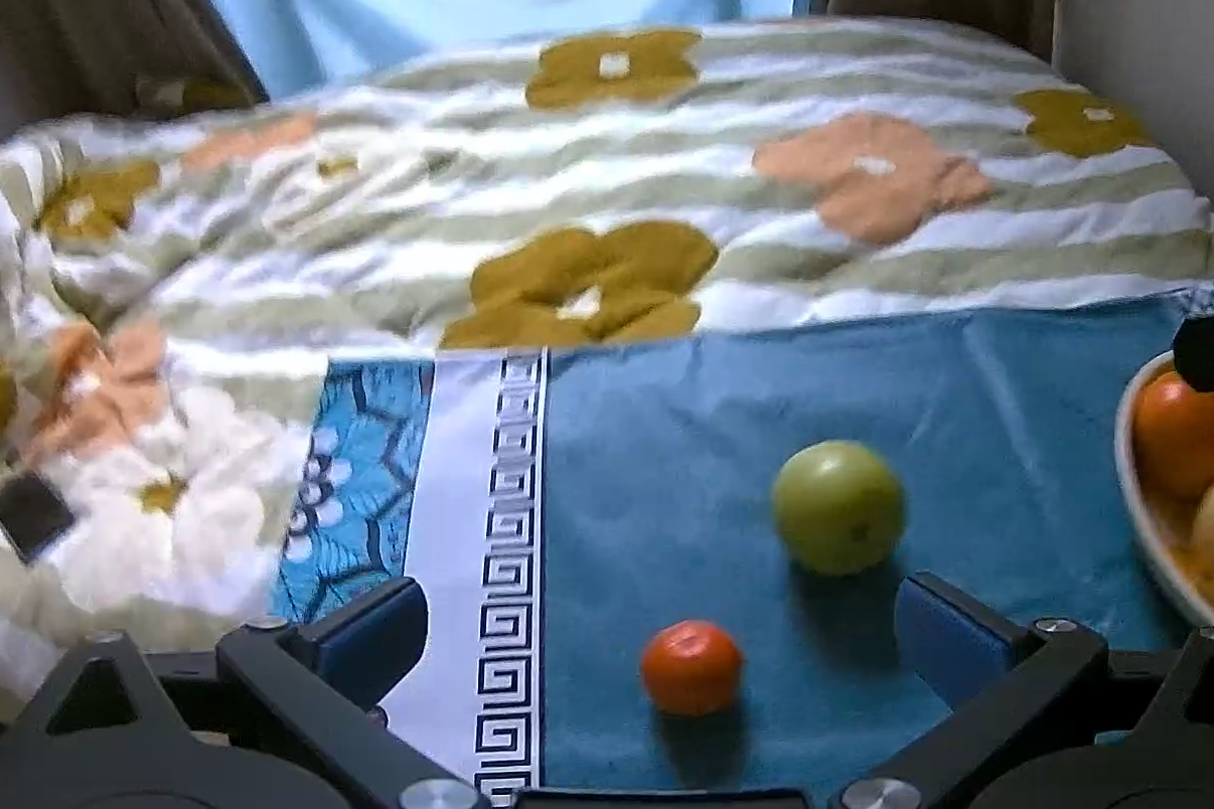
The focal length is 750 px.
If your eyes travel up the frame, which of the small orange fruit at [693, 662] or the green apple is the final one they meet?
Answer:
the green apple
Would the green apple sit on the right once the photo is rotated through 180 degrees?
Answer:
no
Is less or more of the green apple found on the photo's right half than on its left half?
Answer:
more
